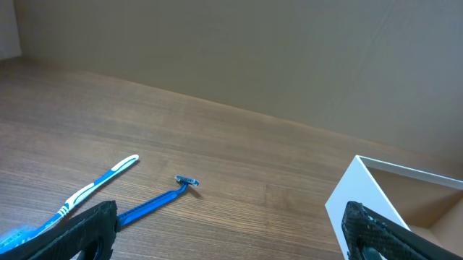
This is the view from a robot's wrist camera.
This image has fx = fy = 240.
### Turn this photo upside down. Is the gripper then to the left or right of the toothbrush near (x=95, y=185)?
Left

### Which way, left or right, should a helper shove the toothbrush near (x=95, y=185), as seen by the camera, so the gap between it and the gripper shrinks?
Right

